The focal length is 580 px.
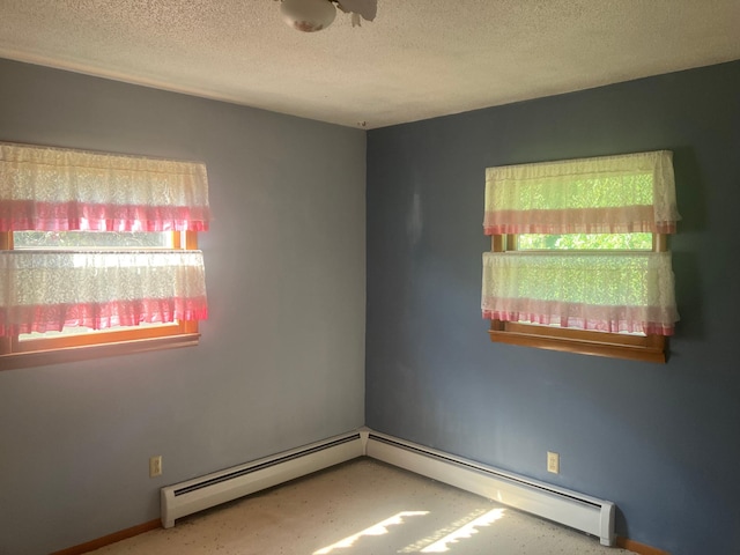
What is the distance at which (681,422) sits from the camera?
9.07 feet

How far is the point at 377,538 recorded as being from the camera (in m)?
3.00

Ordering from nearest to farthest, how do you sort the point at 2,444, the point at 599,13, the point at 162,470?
1. the point at 599,13
2. the point at 2,444
3. the point at 162,470

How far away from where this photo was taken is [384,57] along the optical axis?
2518mm

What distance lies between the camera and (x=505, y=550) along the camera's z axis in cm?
288

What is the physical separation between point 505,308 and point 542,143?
3.10 ft

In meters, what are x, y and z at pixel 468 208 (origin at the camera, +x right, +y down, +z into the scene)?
(0.62, -0.43, 3.59)

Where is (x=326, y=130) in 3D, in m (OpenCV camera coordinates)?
(-0.29, -1.00, 3.90)

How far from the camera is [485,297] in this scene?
3.40m

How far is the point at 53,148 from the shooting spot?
8.77 feet

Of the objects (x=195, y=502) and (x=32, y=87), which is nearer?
(x=32, y=87)

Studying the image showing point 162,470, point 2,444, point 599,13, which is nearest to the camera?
point 599,13

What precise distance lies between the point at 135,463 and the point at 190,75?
2006 mm

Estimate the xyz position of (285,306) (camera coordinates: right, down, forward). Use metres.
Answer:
(-0.55, 0.19, 3.71)

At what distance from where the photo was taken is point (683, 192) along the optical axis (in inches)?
108

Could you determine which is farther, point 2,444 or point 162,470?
point 162,470

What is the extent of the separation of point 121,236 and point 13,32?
41.1 inches

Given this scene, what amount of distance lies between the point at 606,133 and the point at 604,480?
1.81 meters

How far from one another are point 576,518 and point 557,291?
119 cm

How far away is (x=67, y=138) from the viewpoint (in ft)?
9.04

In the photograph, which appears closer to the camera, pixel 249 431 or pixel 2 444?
pixel 2 444

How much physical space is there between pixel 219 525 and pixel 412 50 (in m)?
2.59

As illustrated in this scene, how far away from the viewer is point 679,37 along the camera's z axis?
2275 mm
